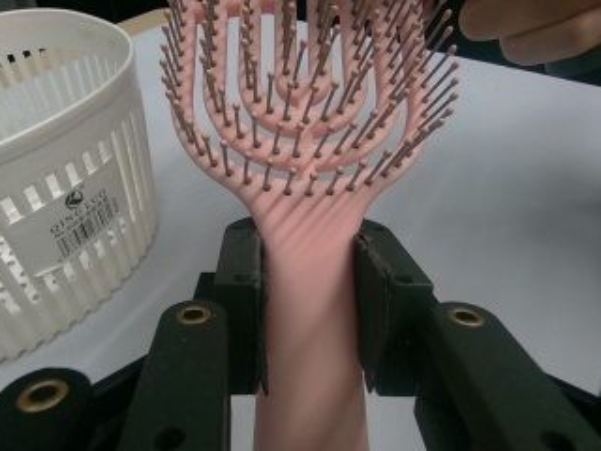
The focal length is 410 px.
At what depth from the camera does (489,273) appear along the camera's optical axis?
23.7 centimetres

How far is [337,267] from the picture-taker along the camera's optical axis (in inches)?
3.59

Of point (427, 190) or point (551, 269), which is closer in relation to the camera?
point (551, 269)

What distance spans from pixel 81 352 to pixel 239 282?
5.67 inches

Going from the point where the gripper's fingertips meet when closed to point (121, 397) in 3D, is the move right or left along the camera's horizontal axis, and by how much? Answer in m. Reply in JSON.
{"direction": "left", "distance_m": 0.030}

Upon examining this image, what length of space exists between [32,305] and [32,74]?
0.137 m

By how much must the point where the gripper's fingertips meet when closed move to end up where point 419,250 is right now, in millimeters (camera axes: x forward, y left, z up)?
(131, -69, -7)

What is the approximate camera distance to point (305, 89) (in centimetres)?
9.0

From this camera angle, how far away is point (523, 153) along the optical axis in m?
0.328

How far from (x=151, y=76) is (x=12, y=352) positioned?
0.960 ft

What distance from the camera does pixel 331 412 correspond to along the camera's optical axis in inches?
3.34

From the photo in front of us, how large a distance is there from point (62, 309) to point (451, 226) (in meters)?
0.222

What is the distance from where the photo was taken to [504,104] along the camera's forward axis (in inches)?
15.09

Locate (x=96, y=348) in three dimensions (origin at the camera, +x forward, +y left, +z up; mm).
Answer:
(181, 94, -57)

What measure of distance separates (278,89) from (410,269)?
0.155 ft

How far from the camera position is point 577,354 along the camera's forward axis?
20.5cm

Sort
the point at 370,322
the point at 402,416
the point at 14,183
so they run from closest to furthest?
the point at 370,322 → the point at 14,183 → the point at 402,416

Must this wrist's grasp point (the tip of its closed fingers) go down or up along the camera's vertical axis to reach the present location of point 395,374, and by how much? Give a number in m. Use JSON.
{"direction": "down", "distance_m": 0.021}

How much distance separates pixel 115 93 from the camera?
0.502 feet

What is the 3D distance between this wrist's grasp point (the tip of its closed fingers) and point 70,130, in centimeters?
9.2

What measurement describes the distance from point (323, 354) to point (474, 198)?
0.231 meters

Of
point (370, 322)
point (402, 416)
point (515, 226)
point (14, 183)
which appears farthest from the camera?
point (515, 226)

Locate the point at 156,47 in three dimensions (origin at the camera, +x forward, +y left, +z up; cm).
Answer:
(42.8, 15.5, 19.2)

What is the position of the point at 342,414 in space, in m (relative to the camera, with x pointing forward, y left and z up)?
(0.086, -0.009, -0.039)

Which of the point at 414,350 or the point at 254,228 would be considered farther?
the point at 254,228

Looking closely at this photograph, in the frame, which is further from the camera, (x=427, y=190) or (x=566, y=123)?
(x=566, y=123)

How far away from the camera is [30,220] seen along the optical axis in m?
0.136
